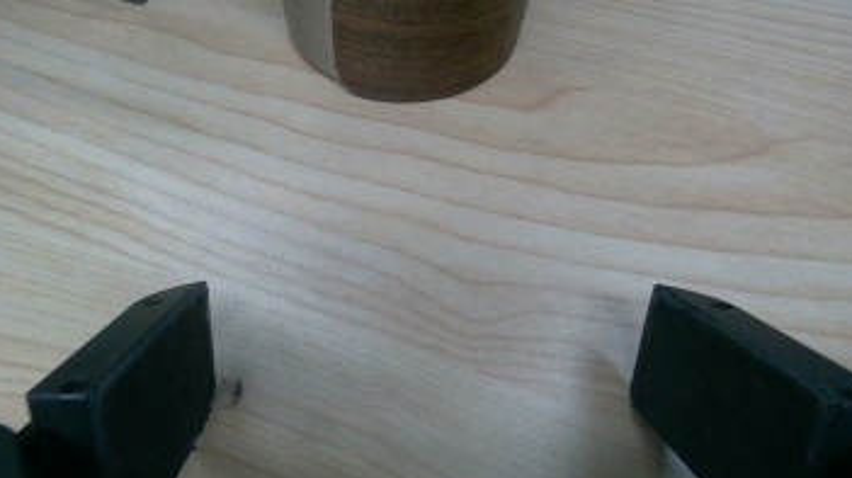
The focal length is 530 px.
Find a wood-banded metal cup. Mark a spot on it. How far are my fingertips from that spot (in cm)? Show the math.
Where the fingertips would meet: pixel (412, 321), depth ~ 11.2 cm
Wood-banded metal cup: pixel (404, 49), depth ~ 12.4 cm
Forward = object depth - fingertip depth = 12.4 - 11.2 = 1.2 cm
Right of the fingertips ~ -0.1 cm
Down from the fingertips ~ -6.3 cm
Straight-line distance = sqrt(forward**2 + right**2 + down**2) = sqrt(1.2**2 + (-0.1)**2 + (-6.3)**2) = 6.4 cm
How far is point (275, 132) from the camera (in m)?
0.135
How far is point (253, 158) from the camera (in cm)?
13.1
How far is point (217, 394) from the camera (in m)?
0.104
